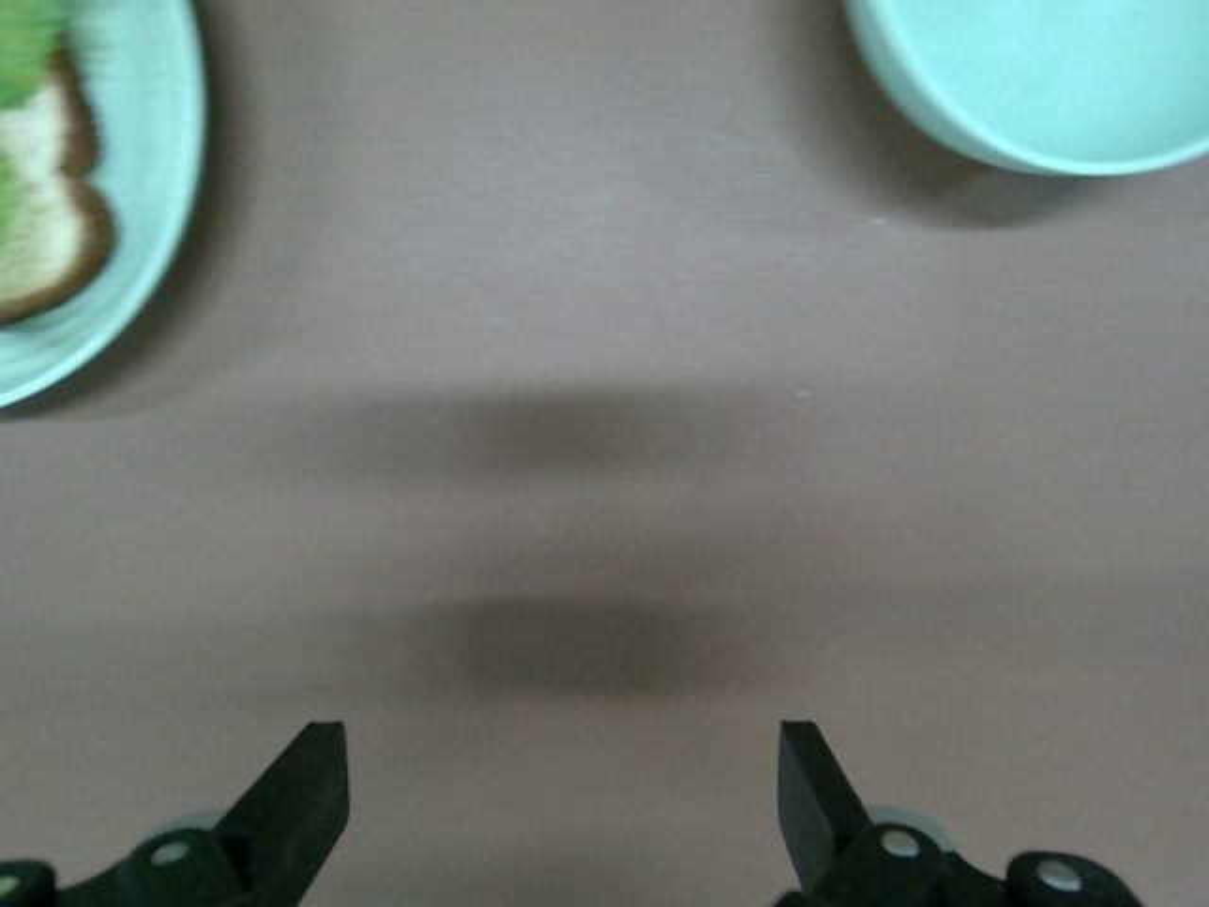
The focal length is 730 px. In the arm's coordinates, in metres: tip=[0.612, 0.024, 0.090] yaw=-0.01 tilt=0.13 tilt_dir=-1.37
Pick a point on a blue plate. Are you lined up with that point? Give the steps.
Blue plate: at (136, 46)
Spot straight below the gripper: (573, 578)
Error right in the picture ≈ -0.126 m
Error up in the picture ≈ 0.174 m
Picture right, in the arm's axes = (cos(yaw), sin(yaw)) = (cos(-0.01), sin(-0.01)) = (1.000, -0.010)
Picture up, in the arm's axes = (-sin(yaw), cos(yaw)) = (0.010, 1.000)
Move = error right × picture right + error up × picture up = -0.126 × (1.000, -0.010) + 0.174 × (0.010, 1.000) = (-0.124, 0.175) m
Target = tip + move = (0.612, 0.024) + (-0.124, 0.175) = (0.488, 0.199) m
Distance to move = √((-0.124)² + 0.175²) = 0.214 m
Lined up (within 0.02 m)? 0.214 ≥ 0.02, so no
